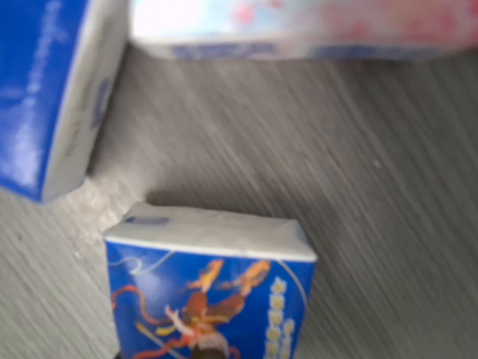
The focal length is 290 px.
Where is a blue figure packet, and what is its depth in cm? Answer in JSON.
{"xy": [207, 292], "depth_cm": 6.1}
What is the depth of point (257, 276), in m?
0.060
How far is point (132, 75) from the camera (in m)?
0.088
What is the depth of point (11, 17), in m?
0.061
